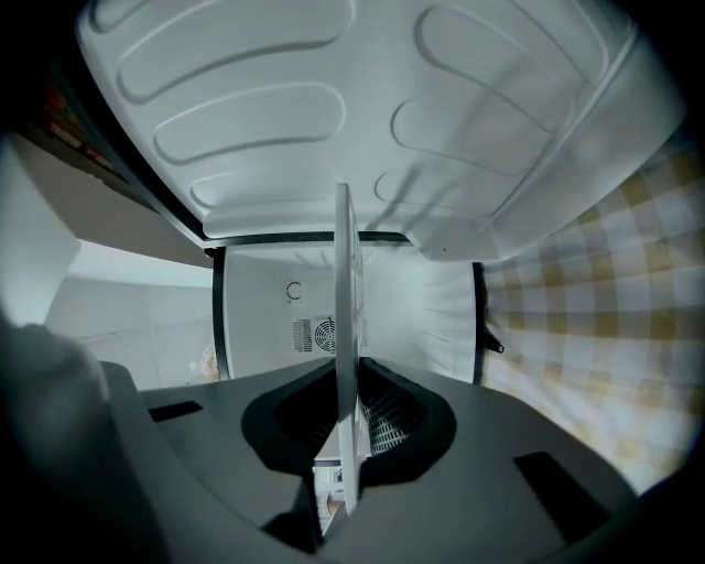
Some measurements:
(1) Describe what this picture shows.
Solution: A gripper holds a thin white panel in front of an open white compartment with a vent inside, with a yellow and white checkered cloth to the right.
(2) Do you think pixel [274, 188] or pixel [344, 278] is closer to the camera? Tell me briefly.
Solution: Pixel [344, 278] is in front.
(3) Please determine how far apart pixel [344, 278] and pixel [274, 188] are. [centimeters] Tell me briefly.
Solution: Close to 10.8 centimeters.
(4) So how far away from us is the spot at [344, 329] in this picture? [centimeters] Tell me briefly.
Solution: Roughly 9.1 centimeters from the viewpoint.
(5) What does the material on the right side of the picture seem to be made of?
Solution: Checkered fabric
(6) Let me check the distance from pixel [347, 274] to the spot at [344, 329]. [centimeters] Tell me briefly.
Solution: 3.1 centimeters
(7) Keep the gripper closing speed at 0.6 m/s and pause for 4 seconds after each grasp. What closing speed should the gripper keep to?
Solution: The gripper should keep to a closing speed of 0.6 m/s.
